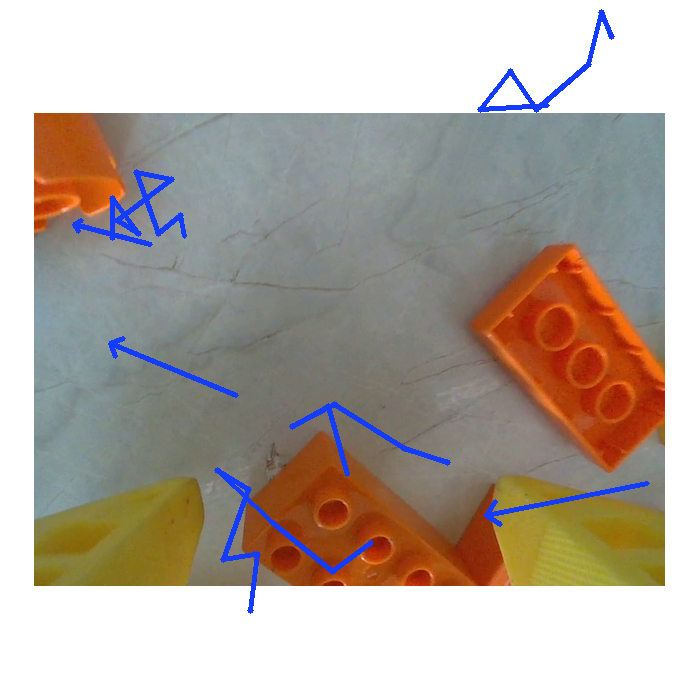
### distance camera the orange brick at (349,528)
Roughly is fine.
roughly 10 centimeters

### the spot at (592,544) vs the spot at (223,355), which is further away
the spot at (223,355)

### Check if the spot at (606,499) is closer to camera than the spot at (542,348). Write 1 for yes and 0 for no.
1

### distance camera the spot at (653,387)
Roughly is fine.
roughly 11 centimeters

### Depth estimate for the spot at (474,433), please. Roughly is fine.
roughly 12 centimeters

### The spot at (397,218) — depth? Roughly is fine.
roughly 10 centimeters

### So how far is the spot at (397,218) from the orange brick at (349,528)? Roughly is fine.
roughly 8 centimeters

